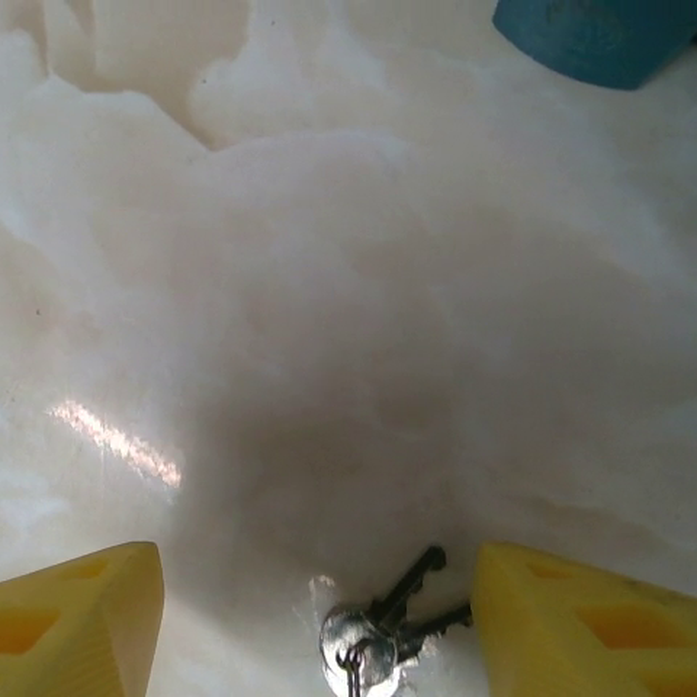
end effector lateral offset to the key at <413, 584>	right by 1.7 cm
